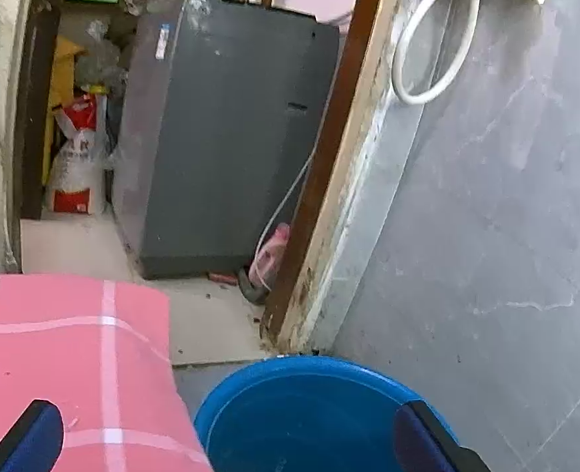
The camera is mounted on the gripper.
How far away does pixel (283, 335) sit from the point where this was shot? about 1009 millimetres
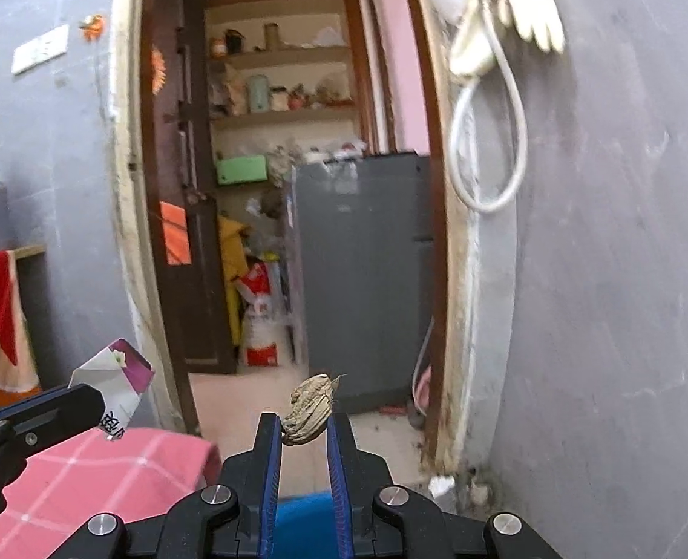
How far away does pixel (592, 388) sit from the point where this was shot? about 490 millimetres
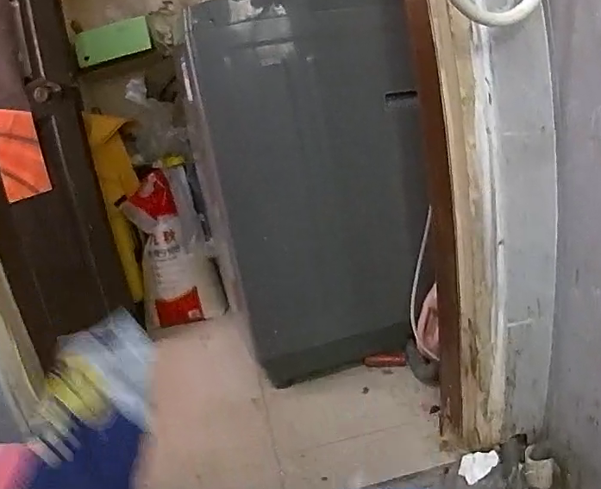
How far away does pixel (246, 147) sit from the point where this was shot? about 959 millimetres
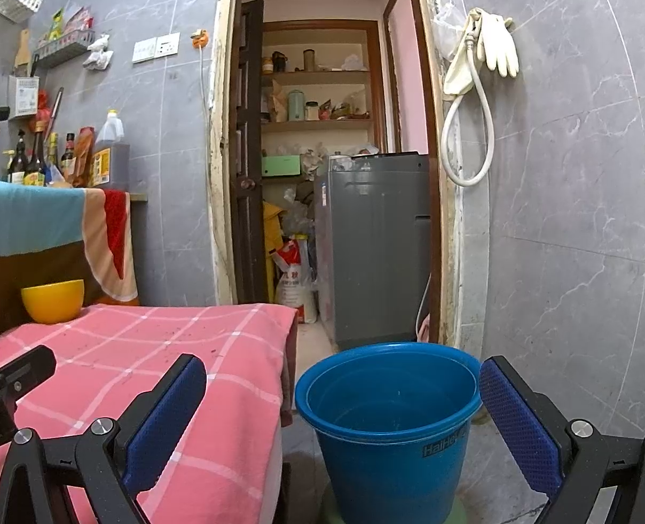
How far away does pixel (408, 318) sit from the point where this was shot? about 1322 millimetres
